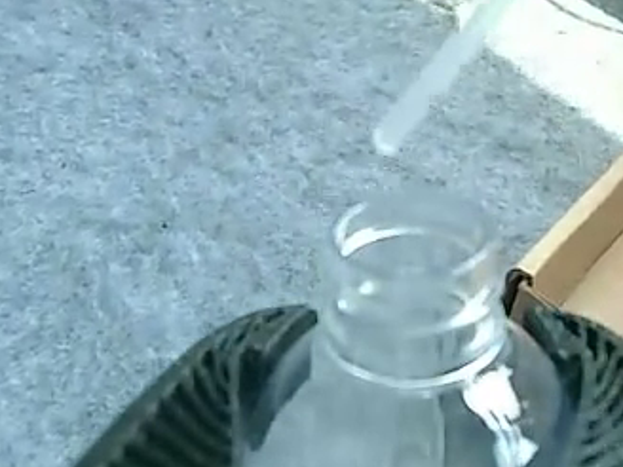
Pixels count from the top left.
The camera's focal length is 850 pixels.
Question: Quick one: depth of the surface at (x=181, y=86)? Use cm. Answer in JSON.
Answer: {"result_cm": 30.9}

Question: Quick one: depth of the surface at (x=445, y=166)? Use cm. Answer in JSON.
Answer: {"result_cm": 28.9}

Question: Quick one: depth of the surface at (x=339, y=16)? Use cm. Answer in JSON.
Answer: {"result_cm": 34.4}

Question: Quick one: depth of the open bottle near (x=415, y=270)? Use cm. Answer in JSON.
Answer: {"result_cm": 10.1}

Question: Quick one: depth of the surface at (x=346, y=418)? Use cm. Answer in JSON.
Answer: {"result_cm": 10.7}

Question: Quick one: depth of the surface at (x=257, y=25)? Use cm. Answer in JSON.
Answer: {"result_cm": 33.6}

